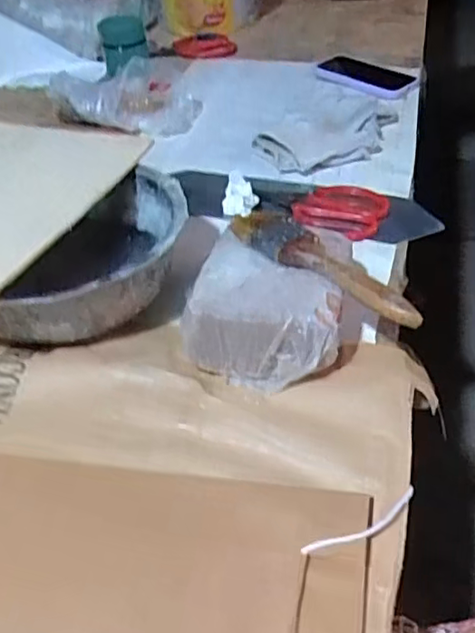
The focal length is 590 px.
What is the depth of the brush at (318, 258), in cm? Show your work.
Edges: (236, 216), (422, 318)
Real span across the line of sight ≈ 16.2 cm
Span in the image = √((422 - 236)² + (318 - 216)²) = 212 px
Depth = focal length · real span / span in the image = 590 · 16.2 / 212 = 45.1 cm
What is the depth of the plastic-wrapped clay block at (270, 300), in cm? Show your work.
Edges: (191, 286), (336, 359)
Real span across the line of sight ≈ 12.7 cm
Span in the image = √((336 - 191)² + (359 - 286)²) = 162 px
Depth = focal length · real span / span in the image = 590 · 12.7 / 162 = 46.3 cm
